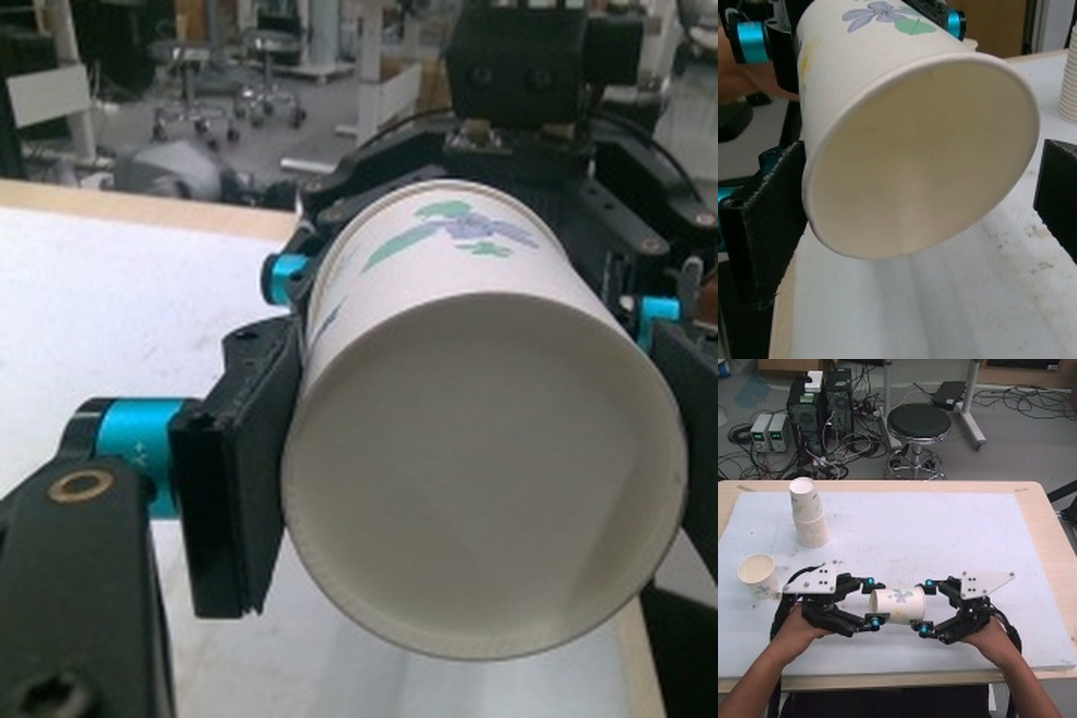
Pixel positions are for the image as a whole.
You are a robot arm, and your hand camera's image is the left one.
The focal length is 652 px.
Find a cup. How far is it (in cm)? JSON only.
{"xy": [485, 480], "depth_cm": 8.7}
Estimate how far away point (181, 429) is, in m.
0.074
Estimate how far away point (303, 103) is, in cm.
394.1
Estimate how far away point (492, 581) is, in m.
0.089
